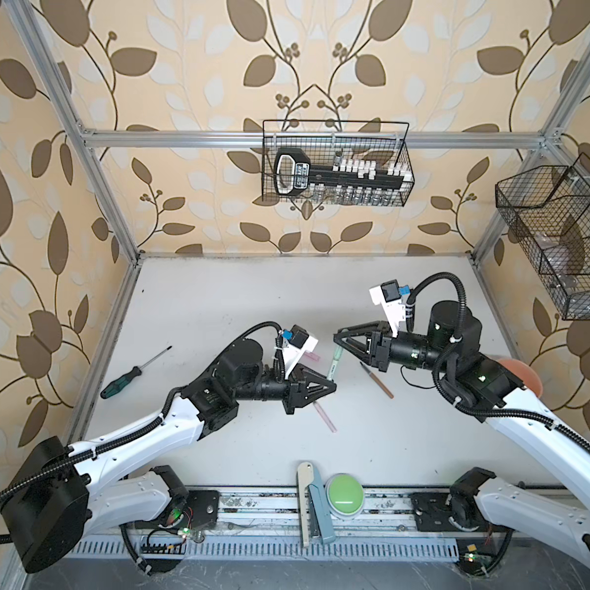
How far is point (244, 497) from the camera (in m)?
0.777
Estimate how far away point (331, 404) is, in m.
0.899
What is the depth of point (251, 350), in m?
0.591
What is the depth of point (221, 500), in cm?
76.9
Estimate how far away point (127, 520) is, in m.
0.568
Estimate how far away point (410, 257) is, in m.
1.219
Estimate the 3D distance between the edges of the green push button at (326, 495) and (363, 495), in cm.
7.7
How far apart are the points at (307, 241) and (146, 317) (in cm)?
56.6
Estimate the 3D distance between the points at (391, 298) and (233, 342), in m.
0.272
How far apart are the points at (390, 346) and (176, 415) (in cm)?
35.0
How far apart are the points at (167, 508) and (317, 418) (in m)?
0.387
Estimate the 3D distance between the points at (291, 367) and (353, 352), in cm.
11.2
